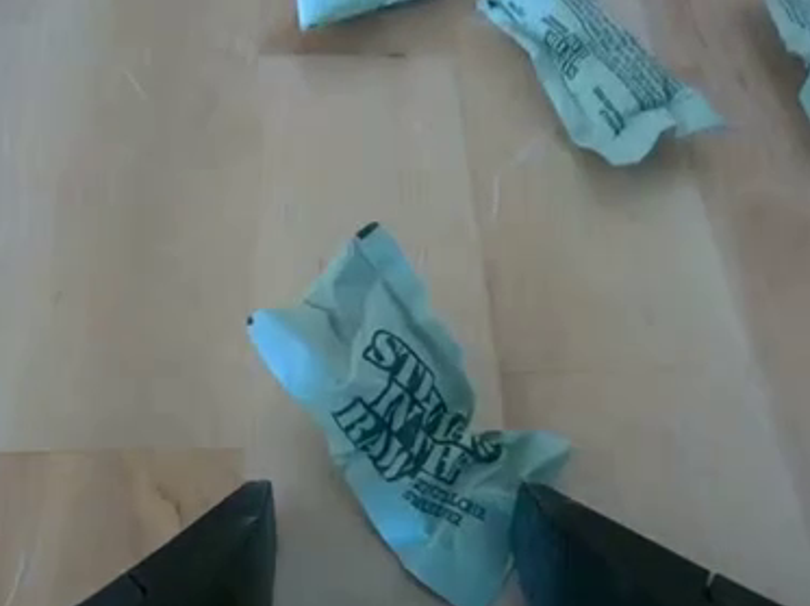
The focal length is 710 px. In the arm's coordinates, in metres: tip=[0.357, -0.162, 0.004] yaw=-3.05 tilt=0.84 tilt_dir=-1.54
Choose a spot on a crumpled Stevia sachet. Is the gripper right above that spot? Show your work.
Crumpled Stevia sachet: at (407, 424)
Spot straight below the gripper: (399, 515)
Gap right in the picture ~ 0.000 m
Gap up in the picture ~ 0.011 m
Picture right, in the arm's axes = (cos(yaw), sin(yaw)) = (cos(-3.05), sin(-3.05)) = (-0.996, -0.091)
Picture up, in the arm's axes = (-sin(yaw), cos(yaw)) = (0.091, -0.996)
Move = gap right * picture right + gap up * picture up = 0.000 * (-0.996, -0.091) + 0.011 * (0.091, -0.996) = (0.001, -0.011) m
Goal = tip + move = (0.357, -0.162) + (0.001, -0.011) = (0.358, -0.173) m
Length of the move = sqrt(0.001**2 + (-0.011)**2) = 0.011 m
Lined up (within 0.02 m)? 0.011 < 0.02, so yes
